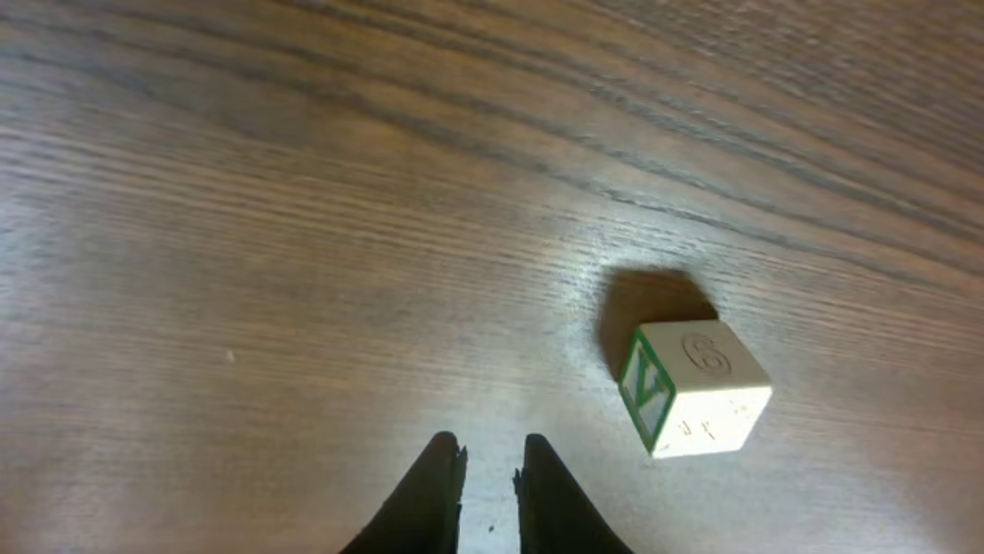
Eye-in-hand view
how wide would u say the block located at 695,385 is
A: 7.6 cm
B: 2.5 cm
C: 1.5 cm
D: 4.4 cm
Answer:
D
